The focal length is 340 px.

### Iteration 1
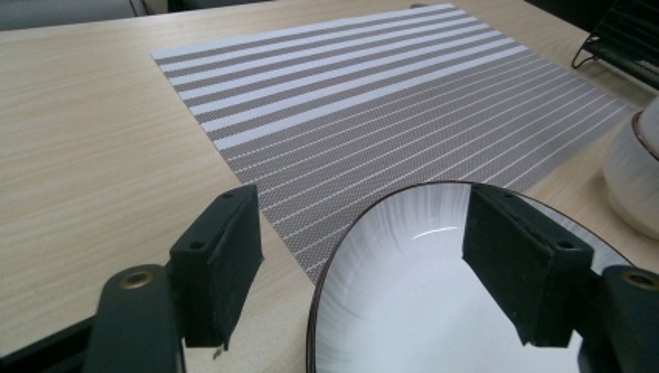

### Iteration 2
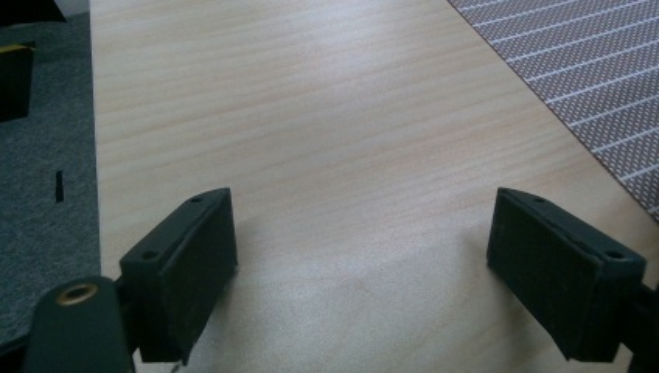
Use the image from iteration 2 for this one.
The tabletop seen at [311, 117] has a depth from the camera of 130mm.
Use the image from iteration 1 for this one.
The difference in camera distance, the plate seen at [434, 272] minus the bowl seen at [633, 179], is -41mm.
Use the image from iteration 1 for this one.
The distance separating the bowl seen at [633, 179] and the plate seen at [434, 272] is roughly 170mm.
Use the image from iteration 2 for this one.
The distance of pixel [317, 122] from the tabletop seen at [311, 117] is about 3mm.
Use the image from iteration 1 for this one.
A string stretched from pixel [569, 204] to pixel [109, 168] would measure 349mm.
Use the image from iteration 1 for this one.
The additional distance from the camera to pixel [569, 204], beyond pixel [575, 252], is 209mm.
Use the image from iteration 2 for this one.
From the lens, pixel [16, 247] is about 808mm away.
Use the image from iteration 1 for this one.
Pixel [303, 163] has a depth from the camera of 256mm.
